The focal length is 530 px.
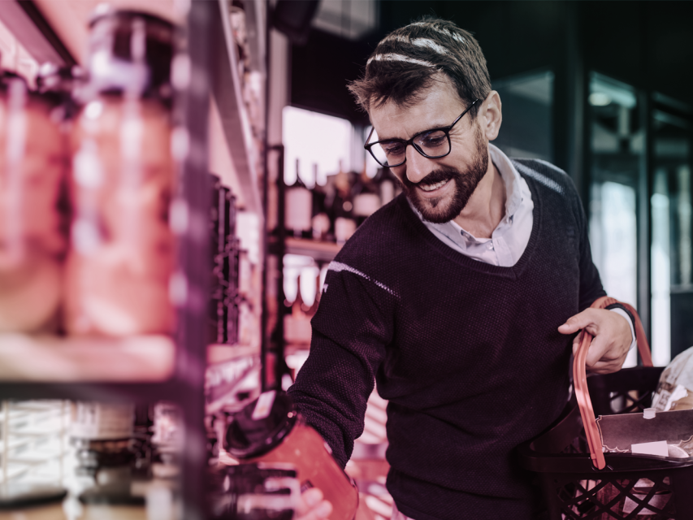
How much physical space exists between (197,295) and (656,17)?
160 inches

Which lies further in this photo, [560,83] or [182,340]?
[560,83]

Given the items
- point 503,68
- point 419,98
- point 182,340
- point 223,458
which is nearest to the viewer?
point 182,340

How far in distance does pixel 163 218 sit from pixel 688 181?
4911mm

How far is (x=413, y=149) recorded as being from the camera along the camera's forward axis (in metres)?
1.14

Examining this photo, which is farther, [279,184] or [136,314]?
[279,184]

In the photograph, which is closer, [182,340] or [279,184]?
[182,340]

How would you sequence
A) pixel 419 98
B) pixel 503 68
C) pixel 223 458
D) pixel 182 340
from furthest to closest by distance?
pixel 503 68 > pixel 419 98 > pixel 223 458 > pixel 182 340

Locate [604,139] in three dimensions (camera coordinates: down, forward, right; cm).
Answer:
(-136, 596, 291)

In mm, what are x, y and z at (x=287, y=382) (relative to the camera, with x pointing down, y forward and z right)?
(704, 3023, -342)

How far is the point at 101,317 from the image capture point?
53 centimetres

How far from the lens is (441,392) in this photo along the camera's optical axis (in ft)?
3.99

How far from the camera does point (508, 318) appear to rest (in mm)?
1189

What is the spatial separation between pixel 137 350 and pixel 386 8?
4150 mm

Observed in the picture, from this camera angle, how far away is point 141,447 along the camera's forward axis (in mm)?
727

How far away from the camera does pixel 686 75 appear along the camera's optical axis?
3.81 m

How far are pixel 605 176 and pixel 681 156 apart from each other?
1364mm

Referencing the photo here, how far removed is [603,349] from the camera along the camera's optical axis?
1107mm

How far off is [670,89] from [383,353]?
11.7 feet

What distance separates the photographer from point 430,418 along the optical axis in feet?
4.09

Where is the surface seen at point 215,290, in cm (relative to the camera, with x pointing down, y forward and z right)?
(7, 116, -29)

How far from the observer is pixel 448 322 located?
1.20m

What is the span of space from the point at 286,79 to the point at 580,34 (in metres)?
1.98
